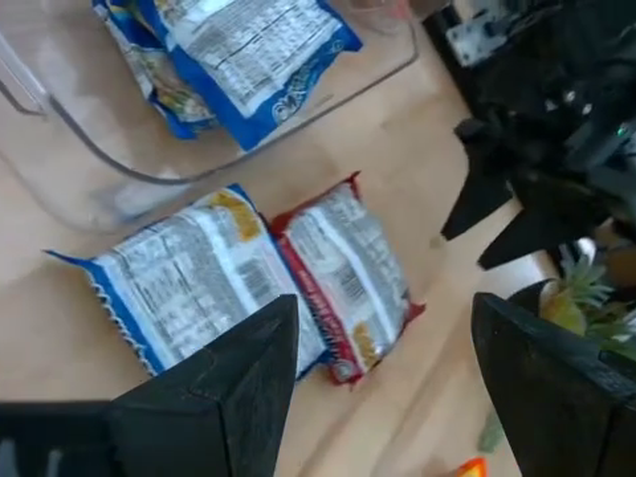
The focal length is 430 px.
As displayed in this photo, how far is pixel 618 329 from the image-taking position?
16.41 inches

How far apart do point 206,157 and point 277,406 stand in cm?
23.3

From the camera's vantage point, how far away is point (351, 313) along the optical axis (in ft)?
0.94

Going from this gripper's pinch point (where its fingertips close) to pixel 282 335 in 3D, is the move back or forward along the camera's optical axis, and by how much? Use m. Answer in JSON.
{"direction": "back", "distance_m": 0.019}

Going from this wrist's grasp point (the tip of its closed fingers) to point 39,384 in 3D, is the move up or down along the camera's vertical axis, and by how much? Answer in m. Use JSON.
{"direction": "down", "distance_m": 0.048}

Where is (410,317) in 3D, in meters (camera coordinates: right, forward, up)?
(0.077, 0.354, -0.066)

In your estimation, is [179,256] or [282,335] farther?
[179,256]

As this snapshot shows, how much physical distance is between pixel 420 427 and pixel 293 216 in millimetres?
206

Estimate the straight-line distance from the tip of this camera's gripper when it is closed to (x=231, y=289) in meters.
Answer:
0.15

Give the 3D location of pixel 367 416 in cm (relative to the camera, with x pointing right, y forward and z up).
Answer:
(3.7, 31.6, -13.3)

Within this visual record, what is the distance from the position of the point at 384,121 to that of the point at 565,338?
0.38 m

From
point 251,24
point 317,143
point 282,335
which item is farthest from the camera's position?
point 317,143

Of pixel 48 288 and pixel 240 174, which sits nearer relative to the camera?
pixel 48 288

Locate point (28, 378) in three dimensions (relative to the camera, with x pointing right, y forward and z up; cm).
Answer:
(-13.2, 20.3, -6.4)

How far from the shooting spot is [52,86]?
24.5cm

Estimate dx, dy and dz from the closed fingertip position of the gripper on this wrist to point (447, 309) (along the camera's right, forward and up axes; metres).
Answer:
(0.109, 0.302, -0.049)

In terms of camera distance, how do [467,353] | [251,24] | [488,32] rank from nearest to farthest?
[251,24] → [467,353] → [488,32]

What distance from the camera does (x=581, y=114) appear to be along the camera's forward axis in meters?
0.27

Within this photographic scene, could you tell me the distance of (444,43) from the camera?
1.757 ft

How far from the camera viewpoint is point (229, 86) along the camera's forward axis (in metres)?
0.25

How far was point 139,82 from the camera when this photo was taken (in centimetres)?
26.2

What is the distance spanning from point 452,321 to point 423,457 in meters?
0.13

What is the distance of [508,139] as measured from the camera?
0.32 metres

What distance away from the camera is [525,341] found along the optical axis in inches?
3.02

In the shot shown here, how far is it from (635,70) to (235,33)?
252 mm

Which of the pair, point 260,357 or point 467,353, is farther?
point 467,353

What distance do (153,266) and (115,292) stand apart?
2.1 centimetres
